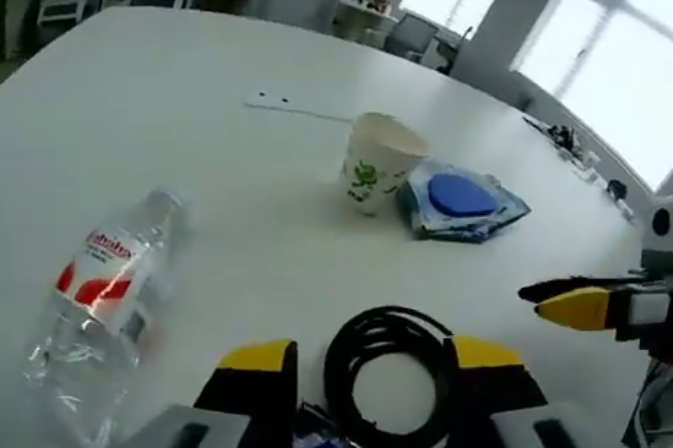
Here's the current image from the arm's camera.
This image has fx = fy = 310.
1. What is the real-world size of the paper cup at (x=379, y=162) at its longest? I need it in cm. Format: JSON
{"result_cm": 8.9}
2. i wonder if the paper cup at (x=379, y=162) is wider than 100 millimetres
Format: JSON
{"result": false}
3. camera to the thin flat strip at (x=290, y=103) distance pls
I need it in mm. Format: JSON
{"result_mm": 408}
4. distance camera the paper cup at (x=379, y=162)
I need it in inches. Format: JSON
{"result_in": 10.1}
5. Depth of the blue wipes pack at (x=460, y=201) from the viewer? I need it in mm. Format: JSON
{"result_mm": 363}
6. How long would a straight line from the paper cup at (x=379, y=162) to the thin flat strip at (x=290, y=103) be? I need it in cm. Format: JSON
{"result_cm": 22.5}
